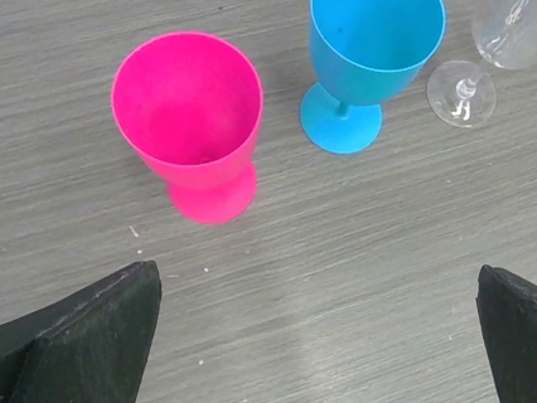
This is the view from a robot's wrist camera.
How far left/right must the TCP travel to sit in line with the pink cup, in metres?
For the pink cup: 0.095 meters to the left.
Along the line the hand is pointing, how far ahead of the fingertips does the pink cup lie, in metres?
Something like 0.217 meters.
